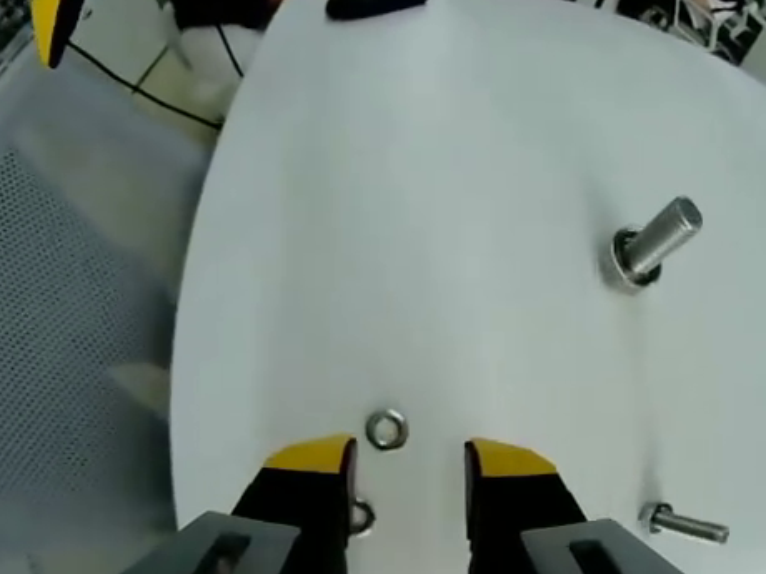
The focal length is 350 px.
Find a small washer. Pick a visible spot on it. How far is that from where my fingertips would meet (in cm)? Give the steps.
Where the fingertips would meet: pixel (404, 452), depth ≈ 12.5 cm
Small washer: pixel (385, 426), depth ≈ 14.9 cm
Ahead = object depth - fingertip depth = 14.9 - 12.5 = 2.4 cm
Right of the fingertips ≈ -0.8 cm
Down from the fingertips ≈ -0.1 cm
Straight-line distance = sqrt(ahead^2 + right^2 + down^2) = sqrt(2.4^2 + (-0.8)^2 + (-0.1)^2) = 2.5 cm
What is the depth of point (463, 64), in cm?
23.7
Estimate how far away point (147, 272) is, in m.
0.180
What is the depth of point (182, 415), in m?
0.151
